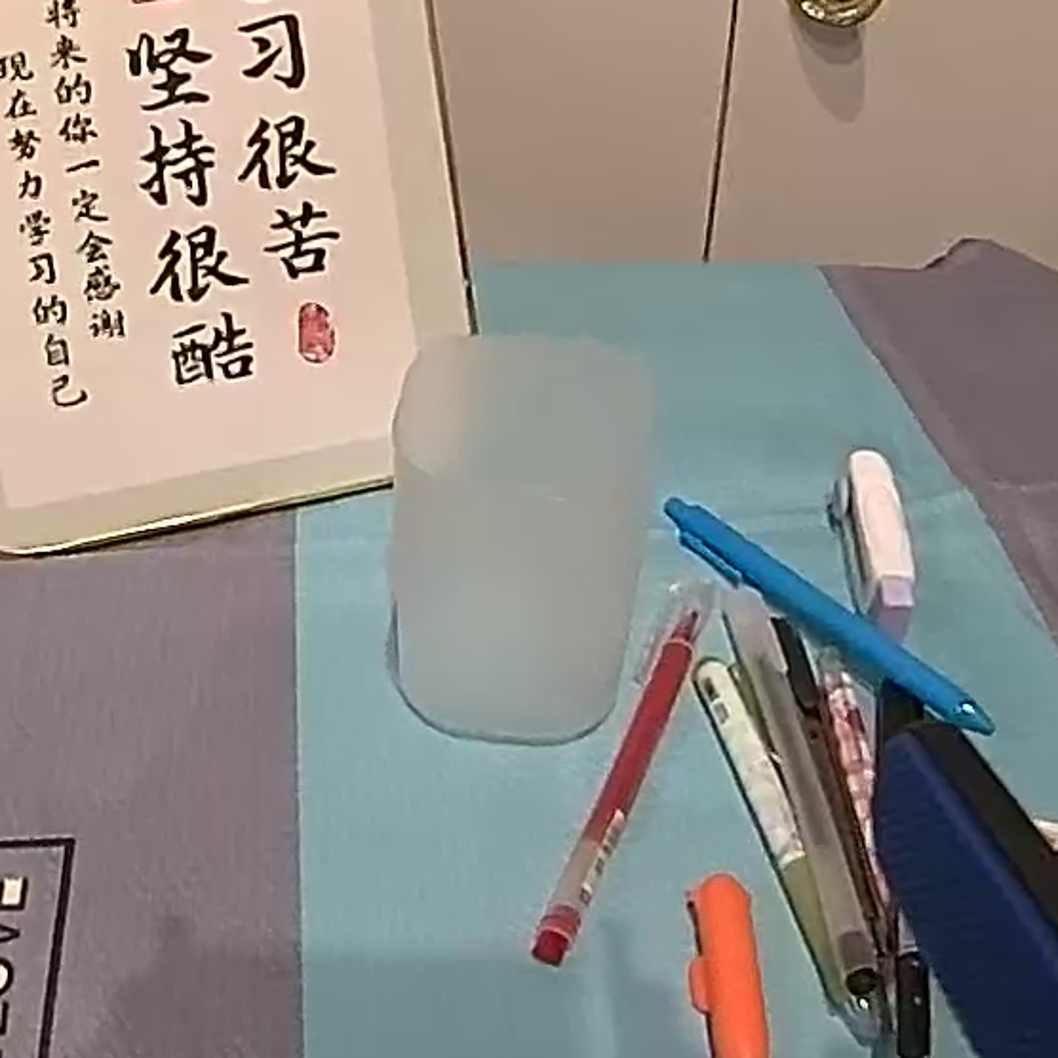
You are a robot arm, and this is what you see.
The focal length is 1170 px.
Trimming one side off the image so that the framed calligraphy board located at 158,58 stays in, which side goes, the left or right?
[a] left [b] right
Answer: [b] right
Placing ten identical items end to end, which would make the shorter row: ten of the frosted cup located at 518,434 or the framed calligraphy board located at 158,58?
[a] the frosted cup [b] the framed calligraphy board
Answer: [a] the frosted cup
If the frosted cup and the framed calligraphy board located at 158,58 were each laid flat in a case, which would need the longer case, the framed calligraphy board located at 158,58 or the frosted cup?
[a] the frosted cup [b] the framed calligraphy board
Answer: [b] the framed calligraphy board
